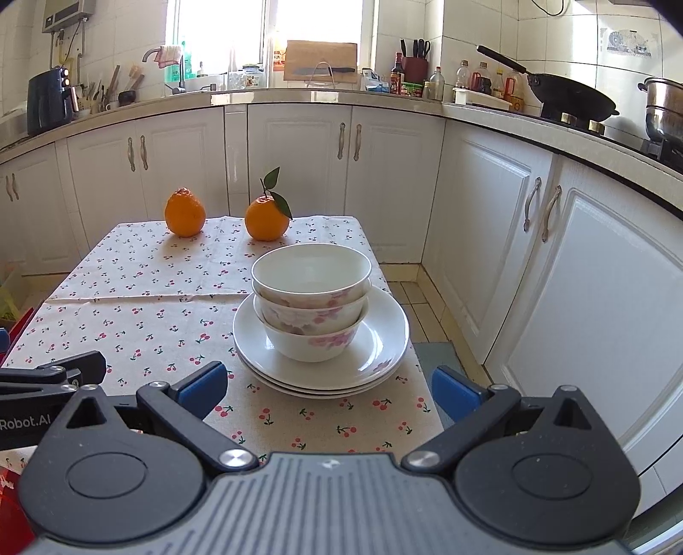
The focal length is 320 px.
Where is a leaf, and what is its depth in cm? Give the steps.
Position in the image: (281, 203)
Endpoints: (275, 192), (288, 218)
Size in the image = √((288 - 275)² + (218 - 192)²) = 29 px
True size ≈ 5.1 cm
Depth = focal length × true size / size in the image = 320 × 5.1 / 29 = 56.3 cm
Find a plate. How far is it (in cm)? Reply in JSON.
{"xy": [378, 347], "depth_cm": 32.8}
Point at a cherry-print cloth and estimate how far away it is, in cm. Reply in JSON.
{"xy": [153, 299], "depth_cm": 40.5}
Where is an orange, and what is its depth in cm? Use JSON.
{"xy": [183, 214], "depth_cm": 53.5}
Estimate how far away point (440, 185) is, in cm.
118.1
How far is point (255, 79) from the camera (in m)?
1.226
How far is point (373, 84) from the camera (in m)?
1.291
